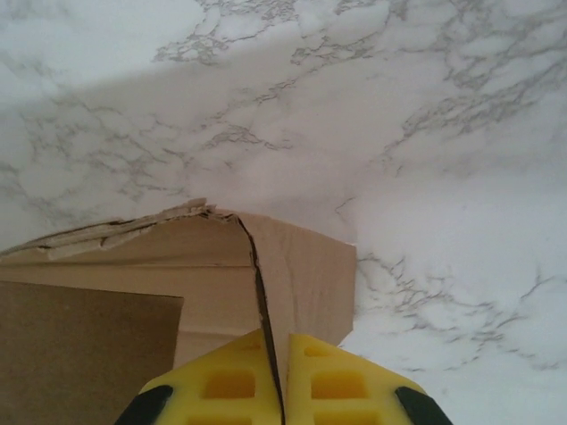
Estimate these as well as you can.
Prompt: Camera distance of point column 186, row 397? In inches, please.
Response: Roughly 2.4 inches.

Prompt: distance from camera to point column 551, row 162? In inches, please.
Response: About 7.0 inches from the camera.

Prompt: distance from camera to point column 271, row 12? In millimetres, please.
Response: Estimated at 245 millimetres.

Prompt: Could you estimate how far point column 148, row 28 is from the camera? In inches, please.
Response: Point column 148, row 28 sits about 11.1 inches away.

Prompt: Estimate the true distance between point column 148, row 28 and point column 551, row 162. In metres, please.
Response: approx 0.294 metres

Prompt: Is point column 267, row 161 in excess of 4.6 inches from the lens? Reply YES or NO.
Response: YES

